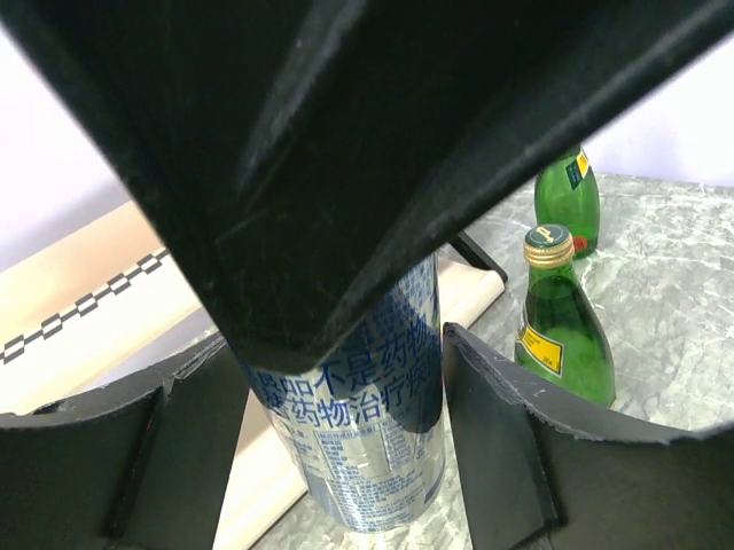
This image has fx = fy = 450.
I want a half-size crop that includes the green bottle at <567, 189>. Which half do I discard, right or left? Left.
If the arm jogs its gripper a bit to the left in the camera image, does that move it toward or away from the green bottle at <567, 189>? Away from.
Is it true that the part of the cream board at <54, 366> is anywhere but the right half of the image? Yes.
